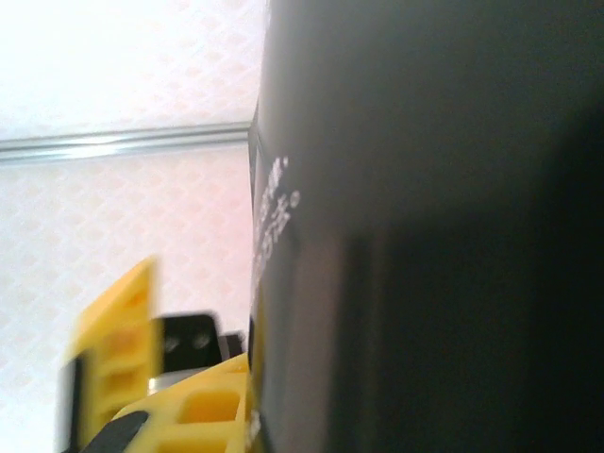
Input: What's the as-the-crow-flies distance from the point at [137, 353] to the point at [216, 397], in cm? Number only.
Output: 6.2
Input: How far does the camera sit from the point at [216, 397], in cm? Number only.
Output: 7.0
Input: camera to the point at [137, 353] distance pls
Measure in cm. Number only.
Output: 11.9
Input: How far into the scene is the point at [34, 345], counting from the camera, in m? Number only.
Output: 0.608
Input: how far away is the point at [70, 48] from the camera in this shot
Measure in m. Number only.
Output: 0.472
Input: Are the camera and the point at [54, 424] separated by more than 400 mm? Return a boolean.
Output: true
